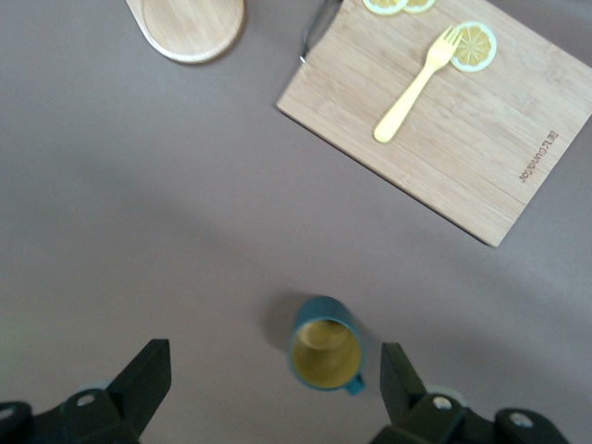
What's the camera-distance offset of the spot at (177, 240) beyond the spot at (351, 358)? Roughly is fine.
7 cm
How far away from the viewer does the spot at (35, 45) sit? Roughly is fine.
47 cm
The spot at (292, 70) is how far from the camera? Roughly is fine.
46 cm
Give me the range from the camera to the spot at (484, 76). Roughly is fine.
43 cm
